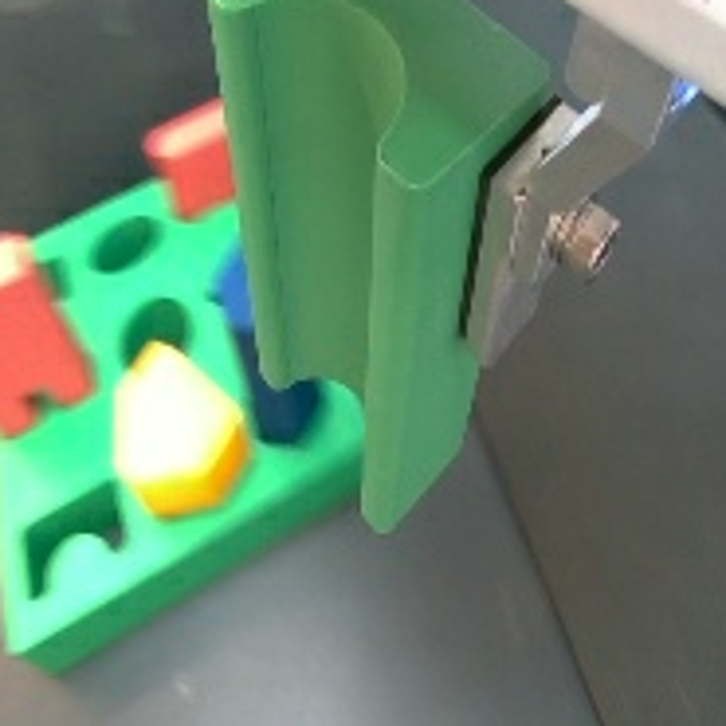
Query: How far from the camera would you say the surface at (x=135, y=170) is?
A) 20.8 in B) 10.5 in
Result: A) 20.8 in
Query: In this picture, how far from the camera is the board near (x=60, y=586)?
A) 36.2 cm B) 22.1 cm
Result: A) 36.2 cm
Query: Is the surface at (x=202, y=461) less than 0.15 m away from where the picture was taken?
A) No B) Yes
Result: A) No
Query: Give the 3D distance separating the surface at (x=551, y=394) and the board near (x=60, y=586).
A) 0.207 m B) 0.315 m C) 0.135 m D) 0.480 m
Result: B) 0.315 m
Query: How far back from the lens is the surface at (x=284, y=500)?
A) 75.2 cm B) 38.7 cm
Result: B) 38.7 cm
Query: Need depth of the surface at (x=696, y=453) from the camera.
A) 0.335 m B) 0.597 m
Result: A) 0.335 m
